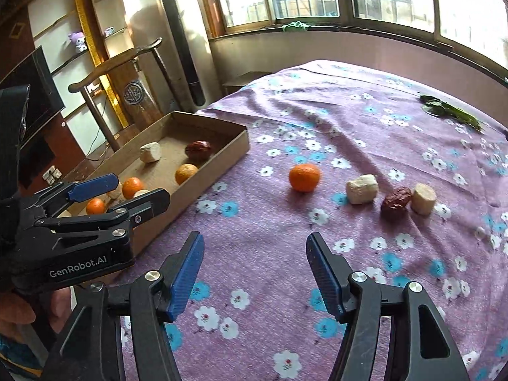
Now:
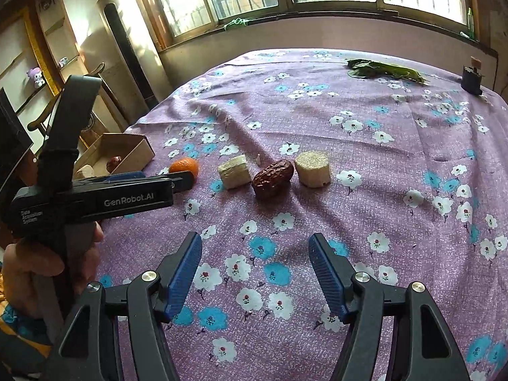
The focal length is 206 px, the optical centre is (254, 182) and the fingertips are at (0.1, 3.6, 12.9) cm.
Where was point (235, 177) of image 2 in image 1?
[366, 195]
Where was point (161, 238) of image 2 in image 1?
[285, 246]
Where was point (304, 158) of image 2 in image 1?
[422, 190]
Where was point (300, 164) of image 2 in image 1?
[420, 195]
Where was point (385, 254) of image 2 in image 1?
[464, 273]
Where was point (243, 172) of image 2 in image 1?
[373, 192]
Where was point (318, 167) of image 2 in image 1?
[431, 200]
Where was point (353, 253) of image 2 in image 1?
[448, 270]
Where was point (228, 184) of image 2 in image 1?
[358, 200]
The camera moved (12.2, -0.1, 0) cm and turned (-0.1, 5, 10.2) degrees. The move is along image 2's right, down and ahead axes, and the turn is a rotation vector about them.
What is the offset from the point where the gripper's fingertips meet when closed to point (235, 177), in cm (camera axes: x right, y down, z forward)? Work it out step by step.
Same point in image 1: (366, 195)
Lens distortion: too large to triangulate
Depth by eye: about 20.7 cm
Right of the camera = (x - centre x) * depth / focal length = (235 - 254) * 20.7 / 206 = -1.9 cm
Down from the camera = (y - centre y) * depth / focal length = (177 - 182) * 20.7 / 206 = -0.5 cm
From the fingertips = (right, down, depth) - fingertips = (-1.9, -0.5, 20.7) - (0.1, 3.6, 12.9) = (-2.0, -4.1, 7.8) cm
Between the fingers? no
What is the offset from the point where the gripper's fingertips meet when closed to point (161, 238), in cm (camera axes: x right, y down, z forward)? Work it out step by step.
Same point in image 1: (285, 246)
Lens distortion: too large to triangulate
Depth by eye: about 19.7 cm
Right of the camera: about -9.8 cm
Down from the camera: about 6.0 cm
From the fingertips = (right, down, depth) - fingertips = (-9.8, 6.0, 19.7) - (0.1, 3.6, 12.9) = (-9.9, 2.4, 6.8) cm
Between the fingers? no
